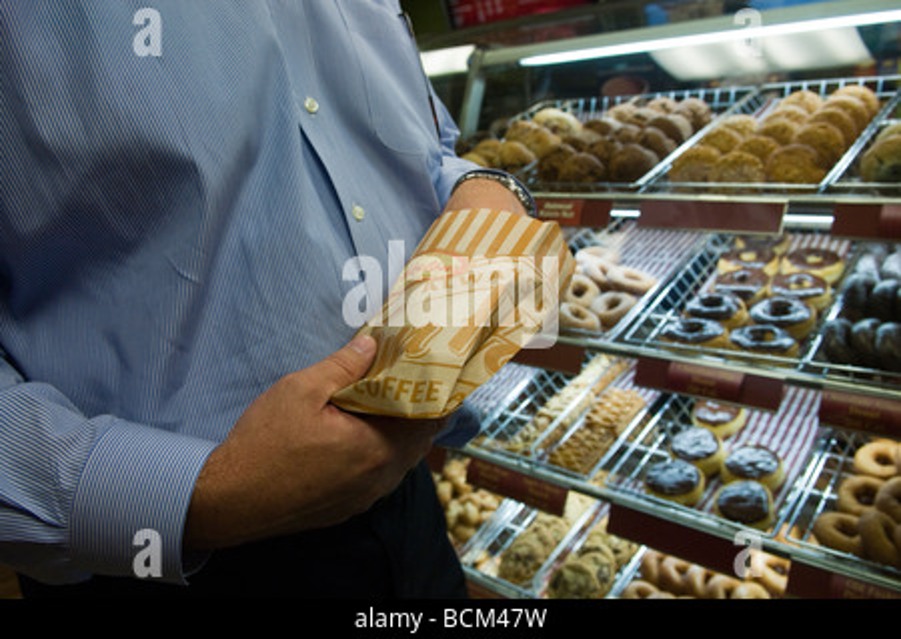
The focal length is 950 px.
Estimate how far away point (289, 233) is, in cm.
75.0
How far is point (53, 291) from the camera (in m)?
0.714
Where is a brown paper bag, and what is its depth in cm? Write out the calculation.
Position in the image: (461, 313)
Edge pixels: (365, 411), (549, 223)
Size in pixels = sqrt((549 - 365)**2 + (411 - 223)**2) = 263 px
Actual size ~ 19.5 cm
Distance from the camera = focal length * actual size / size in pixels = 950 * 19.5 / 263 = 70.4 cm
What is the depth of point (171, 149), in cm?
69.5
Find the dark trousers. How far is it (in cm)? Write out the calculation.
Position in the image: (321, 559)
Edge pixels: (25, 595), (449, 543)
Size in pixels = sqrt((449 - 25)**2 + (595 - 543)**2) = 427 px
Actual size ~ 39.2 cm
Distance from the camera = focal length * actual size / size in pixels = 950 * 39.2 / 427 = 87.2 cm
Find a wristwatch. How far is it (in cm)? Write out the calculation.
Position in the image: (505, 183)
Edge pixels: (469, 171), (537, 207)
Size in pixels = sqrt((537 - 469)**2 + (207 - 171)**2) = 77 px
Actual size ~ 7.4 cm
Distance from the camera = focal length * actual size / size in pixels = 950 * 7.4 / 77 = 91.3 cm
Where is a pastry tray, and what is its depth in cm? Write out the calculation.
Position in the image: (605, 103)
Edge pixels: (521, 171), (757, 89)
Size in pixels = sqrt((757 - 521)**2 + (171 - 89)**2) = 250 px
Actual size ~ 35.7 cm
Distance from the camera = focal length * actual size / size in pixels = 950 * 35.7 / 250 = 135.7 cm
